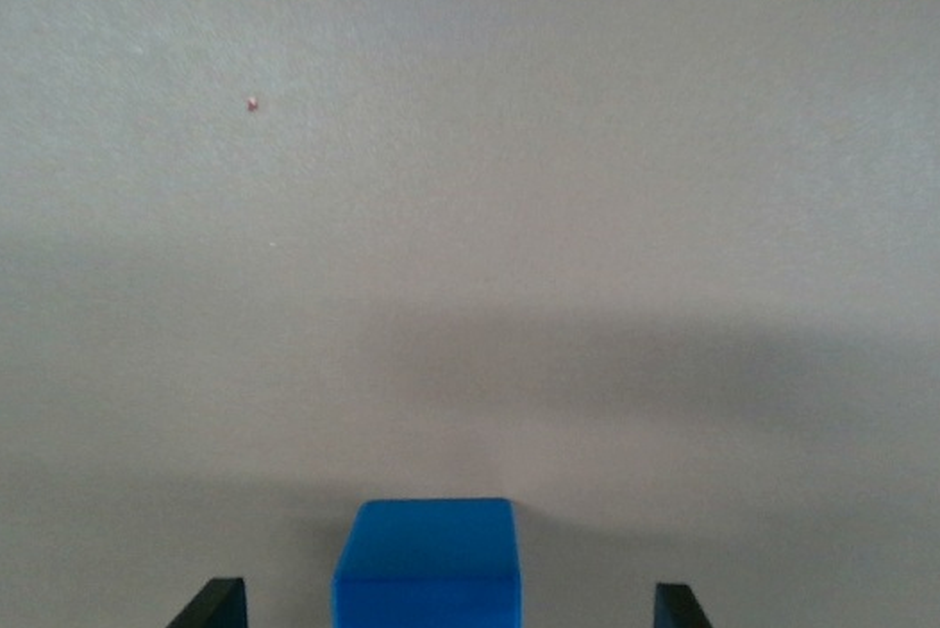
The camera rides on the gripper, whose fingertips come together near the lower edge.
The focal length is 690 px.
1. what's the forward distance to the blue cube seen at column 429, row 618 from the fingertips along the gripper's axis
about 0.5 in
